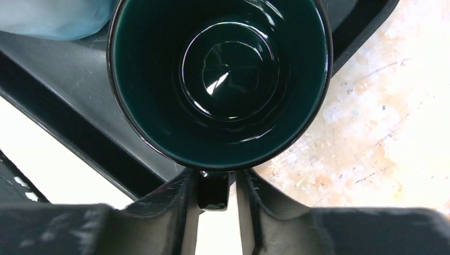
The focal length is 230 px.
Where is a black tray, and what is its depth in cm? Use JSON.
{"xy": [55, 83], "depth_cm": 18.5}
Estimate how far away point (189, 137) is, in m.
0.121
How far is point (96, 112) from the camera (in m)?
0.187
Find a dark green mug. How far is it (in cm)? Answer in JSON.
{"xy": [219, 63], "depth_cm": 15.5}
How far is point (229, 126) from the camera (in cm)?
15.1
